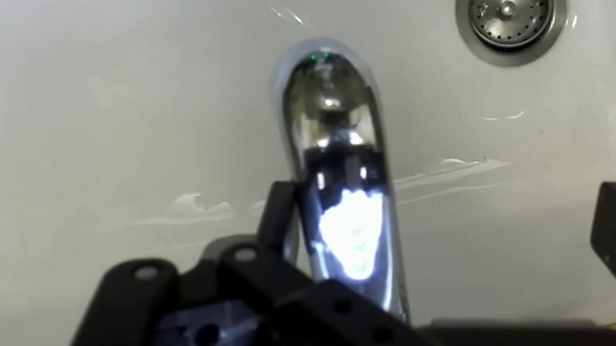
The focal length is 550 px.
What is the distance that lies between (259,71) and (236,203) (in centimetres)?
12.4

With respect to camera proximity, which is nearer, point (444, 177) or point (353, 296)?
point (353, 296)

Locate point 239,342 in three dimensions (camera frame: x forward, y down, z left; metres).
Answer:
(0.120, 0.036, 0.014)

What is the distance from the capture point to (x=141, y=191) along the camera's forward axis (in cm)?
51.1

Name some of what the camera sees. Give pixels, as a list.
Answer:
- spout (339,168)

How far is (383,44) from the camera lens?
50.1 cm

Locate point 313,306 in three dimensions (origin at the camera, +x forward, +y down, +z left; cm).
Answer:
(9.2, 2.2, -0.1)

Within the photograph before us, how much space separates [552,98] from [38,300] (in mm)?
514

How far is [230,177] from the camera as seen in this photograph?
20.19 inches

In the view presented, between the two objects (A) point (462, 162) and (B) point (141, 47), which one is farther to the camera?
(A) point (462, 162)

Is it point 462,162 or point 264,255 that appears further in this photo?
point 462,162

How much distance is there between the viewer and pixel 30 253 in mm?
513

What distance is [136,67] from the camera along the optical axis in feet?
1.615

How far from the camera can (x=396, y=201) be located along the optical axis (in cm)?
52.3

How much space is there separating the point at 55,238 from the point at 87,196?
47 mm

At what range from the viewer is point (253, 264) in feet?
0.371

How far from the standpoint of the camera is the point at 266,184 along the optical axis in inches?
20.31

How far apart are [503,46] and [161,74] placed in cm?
31.9
